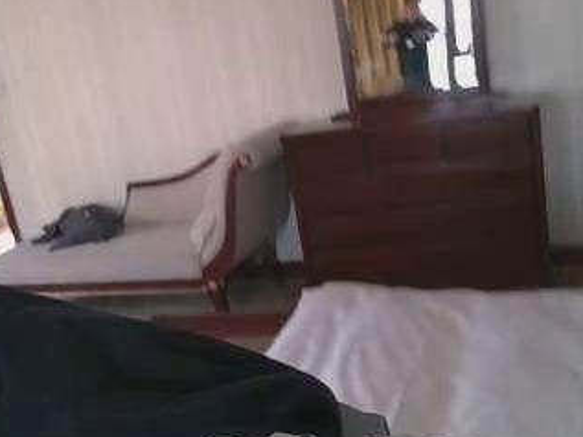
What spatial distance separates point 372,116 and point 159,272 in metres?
1.29

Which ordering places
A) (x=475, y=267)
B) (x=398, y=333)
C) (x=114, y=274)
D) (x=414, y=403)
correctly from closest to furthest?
(x=414, y=403), (x=398, y=333), (x=475, y=267), (x=114, y=274)

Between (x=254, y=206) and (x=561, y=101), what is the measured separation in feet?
5.02

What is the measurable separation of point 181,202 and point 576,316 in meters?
2.84

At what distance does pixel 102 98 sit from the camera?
166.07 inches

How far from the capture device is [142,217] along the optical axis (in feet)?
13.83

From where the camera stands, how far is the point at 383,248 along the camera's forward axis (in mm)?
3379

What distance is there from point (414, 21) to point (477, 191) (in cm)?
91.5

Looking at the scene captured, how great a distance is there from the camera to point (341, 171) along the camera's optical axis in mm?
3354

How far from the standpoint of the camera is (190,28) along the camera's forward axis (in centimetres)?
391.9

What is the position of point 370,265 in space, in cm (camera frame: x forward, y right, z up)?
(342.2, 37.5, -22.7)

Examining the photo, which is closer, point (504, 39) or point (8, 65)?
point (504, 39)

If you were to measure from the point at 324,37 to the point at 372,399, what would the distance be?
2673 millimetres

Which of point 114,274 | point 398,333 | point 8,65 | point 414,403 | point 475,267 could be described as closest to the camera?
point 414,403

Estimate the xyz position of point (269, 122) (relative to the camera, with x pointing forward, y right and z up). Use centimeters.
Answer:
(391.3, -11.8, 51.4)

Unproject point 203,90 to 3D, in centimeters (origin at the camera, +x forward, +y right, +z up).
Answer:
(399.4, -48.3, 69.4)

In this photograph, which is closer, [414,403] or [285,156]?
[414,403]

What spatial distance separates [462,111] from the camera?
3.16 meters

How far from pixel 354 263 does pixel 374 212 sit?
0.905ft

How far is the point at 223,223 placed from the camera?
10.966 ft

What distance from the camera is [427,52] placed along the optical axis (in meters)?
3.51

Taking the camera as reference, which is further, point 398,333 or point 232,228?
point 232,228

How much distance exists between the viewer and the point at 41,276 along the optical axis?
3761 mm
